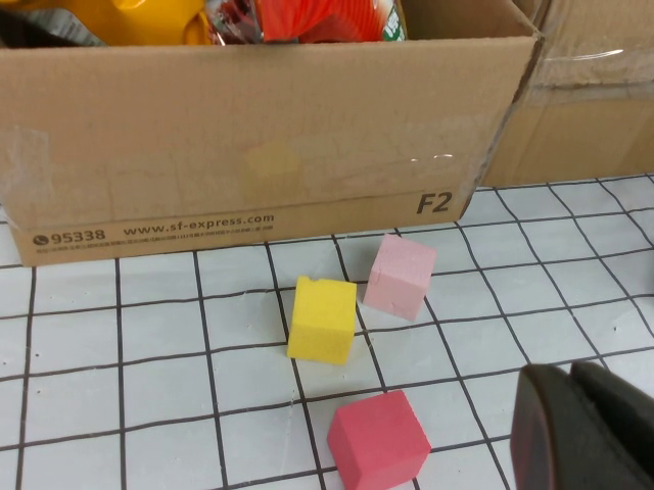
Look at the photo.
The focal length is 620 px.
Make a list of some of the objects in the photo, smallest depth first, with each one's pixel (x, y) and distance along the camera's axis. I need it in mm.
- pink cube: [379, 442], 311 mm
- cardboard box: [105, 152], 341 mm
- yellow plastic object: [118, 22], 360 mm
- yellow cube: [324, 310], 365 mm
- red plastic package: [234, 21], 380 mm
- pink cube: [399, 282], 394 mm
- cardboard box: [586, 110], 468 mm

